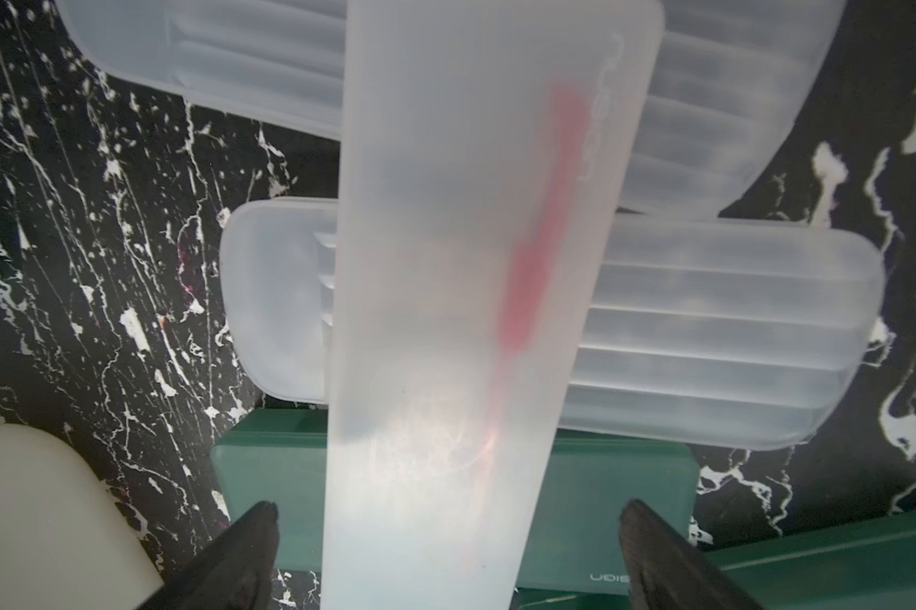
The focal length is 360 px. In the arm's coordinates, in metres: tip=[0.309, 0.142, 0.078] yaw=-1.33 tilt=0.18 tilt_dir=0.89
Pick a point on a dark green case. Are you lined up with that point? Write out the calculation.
Dark green case: at (271, 454)
Spot straight below the gripper: (460, 454)
Error right in the image ≈ -0.080 m
Error up in the image ≈ -0.021 m
Image right, in the arm's axes = (cos(yaw), sin(yaw)) = (cos(-1.33), sin(-1.33)) = (0.238, -0.971)
Image up, in the arm's axes = (-sin(yaw), cos(yaw)) = (0.971, 0.238)
Move = error right × image right + error up × image up = -0.080 × (0.238, -0.971) + (-0.021) × (0.971, 0.238) = (-0.039, 0.073) m
Goal = tip + move = (0.309, 0.142) + (-0.039, 0.073) = (0.270, 0.215) m
Length of the move = √((-0.039)² + 0.073²) = 0.083 m
Lined up (within 0.02 m)? 0.083 ≥ 0.02, so no
